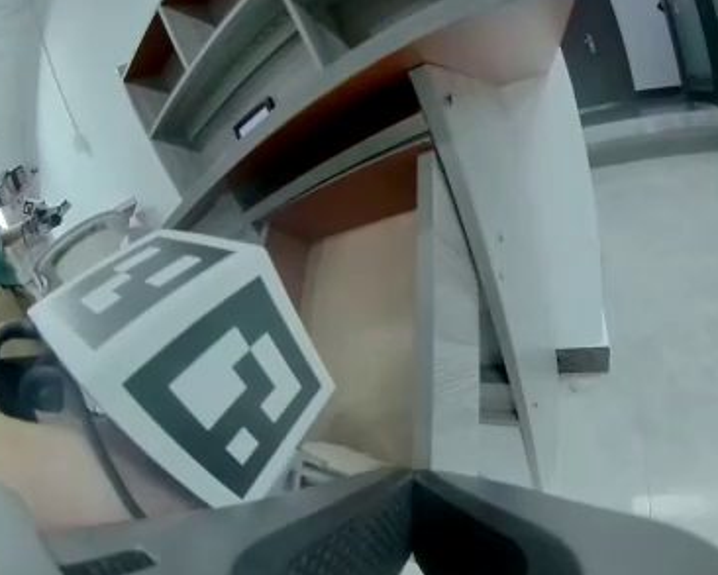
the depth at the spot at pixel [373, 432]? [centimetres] Depth: 21.0 centimetres.
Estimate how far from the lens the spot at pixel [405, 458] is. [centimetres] It's about 18.5 centimetres away.
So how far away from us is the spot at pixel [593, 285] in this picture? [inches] It's roughly 20.3 inches from the lens.
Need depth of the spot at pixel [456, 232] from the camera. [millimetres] Estimated at 185 millimetres.
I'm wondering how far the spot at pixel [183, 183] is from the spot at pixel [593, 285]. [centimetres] Just about 112.6 centimetres.
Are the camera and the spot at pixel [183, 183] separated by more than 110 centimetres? nope
